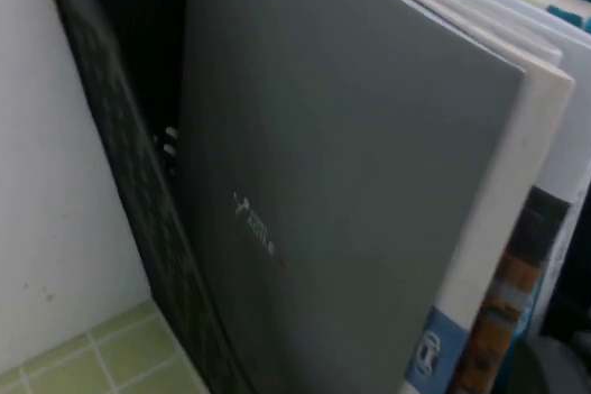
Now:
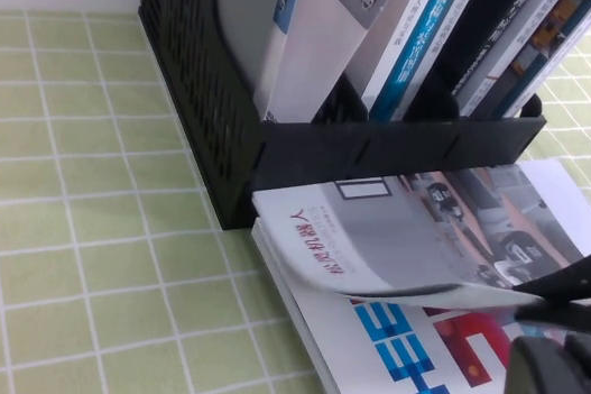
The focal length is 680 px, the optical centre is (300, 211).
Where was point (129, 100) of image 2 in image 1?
out of view
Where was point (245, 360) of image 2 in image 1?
out of view
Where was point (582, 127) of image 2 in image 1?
out of view
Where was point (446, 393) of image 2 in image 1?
out of view
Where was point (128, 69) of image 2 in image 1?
out of view
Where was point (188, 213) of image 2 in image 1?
out of view
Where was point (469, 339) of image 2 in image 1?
out of view
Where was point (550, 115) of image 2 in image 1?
out of view
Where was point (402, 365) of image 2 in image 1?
out of view
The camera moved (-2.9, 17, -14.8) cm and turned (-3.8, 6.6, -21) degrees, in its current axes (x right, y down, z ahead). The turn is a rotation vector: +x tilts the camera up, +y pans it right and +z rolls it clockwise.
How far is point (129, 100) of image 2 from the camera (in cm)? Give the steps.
In image 1: out of view, so can't triangulate
Depth by eye ~ 57.5 cm
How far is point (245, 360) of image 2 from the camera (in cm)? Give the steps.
In image 1: out of view, so can't triangulate
Depth by eye ~ 44.1 cm
